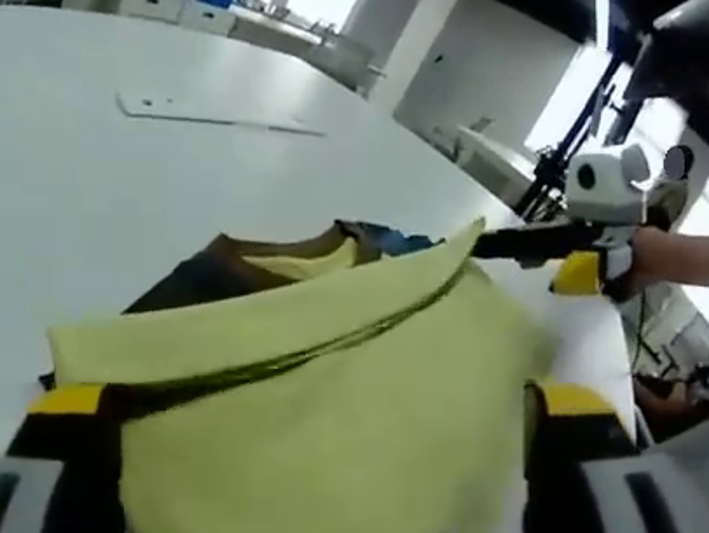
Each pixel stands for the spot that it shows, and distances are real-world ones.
I'd like to know the distance between point (70, 366) and point (481, 397). Tell me briefly.

~9.1 in

Depth of point (313, 41) from the viewer? Tell me briefly.

103.4 in, roughly.

From this vantage point, how far off is point (219, 20)? Tell me briefly.

The depth is 73.2 in.

Which has the larger depth value, point (70, 366) or point (481, 397)? Tell me briefly.

Point (481, 397) is farther.

